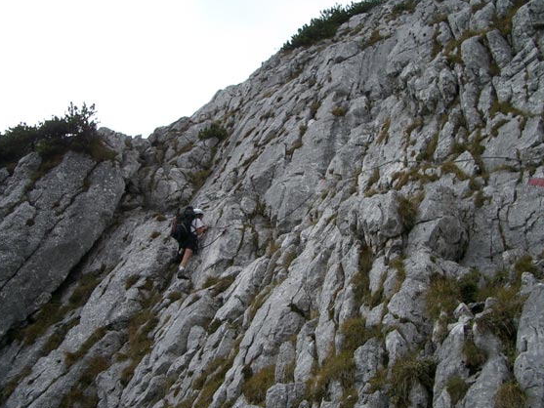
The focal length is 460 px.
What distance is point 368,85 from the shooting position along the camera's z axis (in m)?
32.1

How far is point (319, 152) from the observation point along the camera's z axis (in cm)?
2850

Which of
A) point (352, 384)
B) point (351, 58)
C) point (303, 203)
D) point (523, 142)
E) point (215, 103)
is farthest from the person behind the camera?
point (215, 103)

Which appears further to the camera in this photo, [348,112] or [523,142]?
[348,112]

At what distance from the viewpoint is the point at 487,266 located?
1447cm

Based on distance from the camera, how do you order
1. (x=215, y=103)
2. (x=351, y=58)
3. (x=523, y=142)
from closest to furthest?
(x=523, y=142)
(x=351, y=58)
(x=215, y=103)

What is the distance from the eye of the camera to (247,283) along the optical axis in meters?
20.7

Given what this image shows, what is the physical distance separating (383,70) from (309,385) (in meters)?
26.1

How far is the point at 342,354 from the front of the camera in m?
13.0

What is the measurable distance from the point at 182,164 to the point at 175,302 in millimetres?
15614

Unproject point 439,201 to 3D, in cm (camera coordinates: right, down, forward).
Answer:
(590, -9, 1607)

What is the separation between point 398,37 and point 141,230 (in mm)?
24300

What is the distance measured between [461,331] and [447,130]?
12.0 m

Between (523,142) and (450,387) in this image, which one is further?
(523,142)

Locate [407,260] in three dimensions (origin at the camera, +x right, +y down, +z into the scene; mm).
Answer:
(4346, 1799, 14621)

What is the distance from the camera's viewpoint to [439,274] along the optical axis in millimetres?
13635

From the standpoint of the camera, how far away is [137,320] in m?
23.7

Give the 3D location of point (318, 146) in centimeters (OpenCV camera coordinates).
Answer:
(296, -361, 2888)

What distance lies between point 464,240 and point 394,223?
7.78 ft

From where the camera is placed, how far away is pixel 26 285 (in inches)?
1036

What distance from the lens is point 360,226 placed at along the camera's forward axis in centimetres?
1680

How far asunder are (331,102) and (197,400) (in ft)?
72.2

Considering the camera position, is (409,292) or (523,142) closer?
(409,292)
